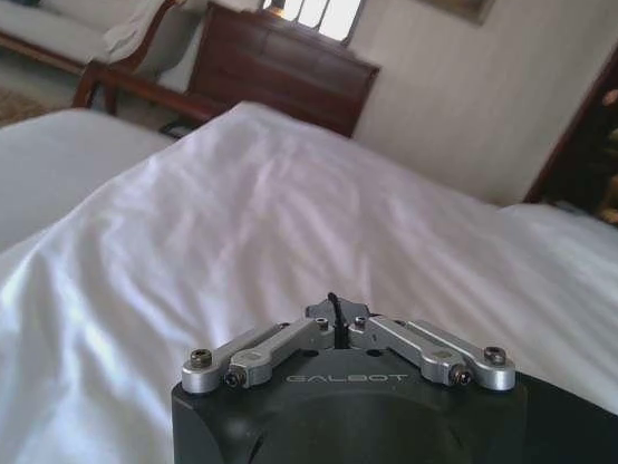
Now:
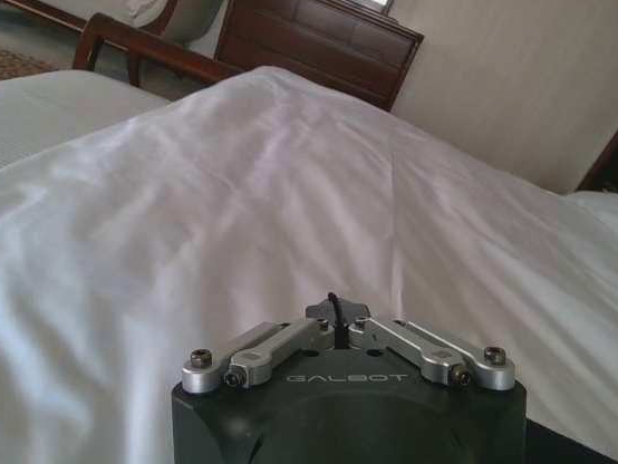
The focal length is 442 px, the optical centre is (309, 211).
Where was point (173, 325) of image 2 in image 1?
[227, 298]
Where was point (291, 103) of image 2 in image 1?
[272, 138]
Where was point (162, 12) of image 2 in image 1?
[138, 48]
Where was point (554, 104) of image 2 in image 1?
[498, 126]
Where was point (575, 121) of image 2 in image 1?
[517, 140]
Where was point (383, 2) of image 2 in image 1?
[342, 38]
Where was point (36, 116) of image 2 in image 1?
[56, 154]
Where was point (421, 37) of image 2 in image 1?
[377, 68]
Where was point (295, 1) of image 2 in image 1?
[263, 37]
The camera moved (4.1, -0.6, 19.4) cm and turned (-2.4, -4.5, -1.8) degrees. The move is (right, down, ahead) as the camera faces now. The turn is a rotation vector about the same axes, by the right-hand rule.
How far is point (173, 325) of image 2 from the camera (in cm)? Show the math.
Same point in image 1: (227, 298)
Lens distortion: small
Corrected for the turn = (227, 298) rotated by (2.4, 4.5, 1.8) degrees = (261, 276)
Shift in x = 261 - 173 = 88 px
Pixels from centre = 261 - 309 = -48 px
Depth = (focal length * move right - pixels from centre * move ahead) / shift = (442 * 4.1 - (-48) * 19.4) / 88 = (1812.2 - (-931.2)) / 88 = 2743.4 / 88 = 31.2 cm
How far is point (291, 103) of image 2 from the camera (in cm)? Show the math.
Same point in image 1: (272, 138)
Lens distortion: small
Corrected for the turn = (272, 138) rotated by (2.4, 4.5, 1.8) degrees = (309, 119)
Shift in x = 309 - 291 = 18 px
Pixels from centre = 309 - 309 = 0 px
Depth = (focal length * move right - pixels from centre * move ahead) / shift = (442 * 4.1 - 0 * 19.4) / 18 = (1812.2 - 0) / 18 = 1812.2 / 18 = 100.7 cm
